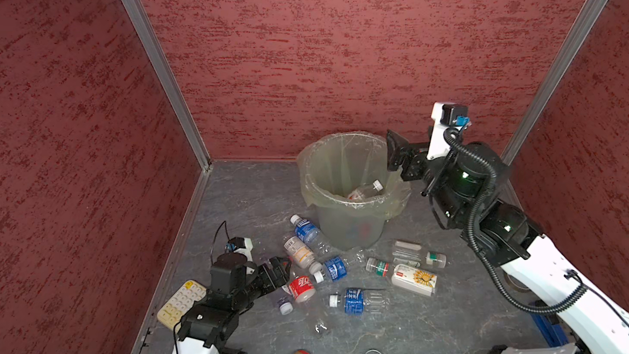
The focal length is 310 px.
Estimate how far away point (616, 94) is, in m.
0.770
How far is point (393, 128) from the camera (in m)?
1.138
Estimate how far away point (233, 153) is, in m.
1.258
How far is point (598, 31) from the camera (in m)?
0.819
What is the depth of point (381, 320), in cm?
86.0
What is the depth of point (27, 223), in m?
0.563
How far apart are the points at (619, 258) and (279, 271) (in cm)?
81.5
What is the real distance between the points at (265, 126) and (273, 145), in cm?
9.7
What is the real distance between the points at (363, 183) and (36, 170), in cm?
79.1
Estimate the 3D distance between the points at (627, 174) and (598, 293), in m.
0.495
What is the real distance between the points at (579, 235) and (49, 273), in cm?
127.1
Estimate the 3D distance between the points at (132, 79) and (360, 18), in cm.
63.8
